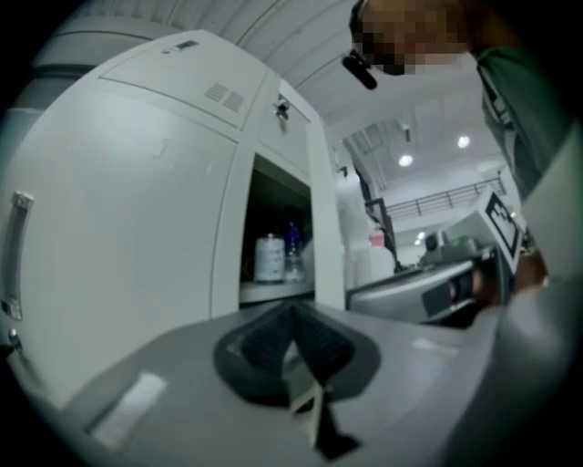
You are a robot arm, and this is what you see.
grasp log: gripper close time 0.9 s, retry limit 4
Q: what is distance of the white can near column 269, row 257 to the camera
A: The camera is 29.3 centimetres from the white can near column 269, row 257.
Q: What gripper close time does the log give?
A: The log gives a gripper close time of 0.9 s.
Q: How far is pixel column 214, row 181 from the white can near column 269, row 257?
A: Estimated: 19.4 centimetres.
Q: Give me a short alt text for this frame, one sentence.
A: Fisheye view from a gripper facing a locker-style cabinet with a narrow open compartment, with a person at the upper right.
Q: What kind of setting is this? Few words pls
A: Indoors, a lab or workshop-like room
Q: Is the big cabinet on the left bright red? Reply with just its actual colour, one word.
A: White
